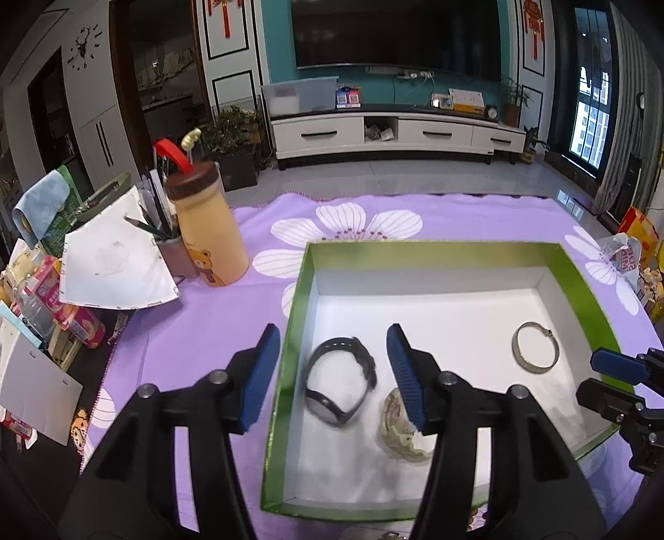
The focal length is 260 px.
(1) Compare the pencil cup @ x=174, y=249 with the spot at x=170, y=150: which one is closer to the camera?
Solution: The spot at x=170, y=150.
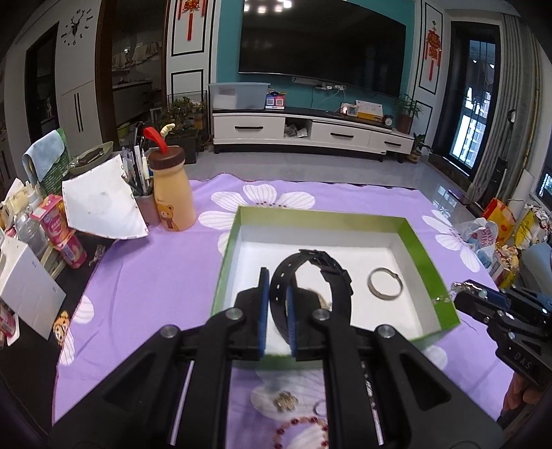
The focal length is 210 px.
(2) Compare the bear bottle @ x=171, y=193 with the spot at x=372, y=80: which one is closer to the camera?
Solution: The bear bottle @ x=171, y=193.
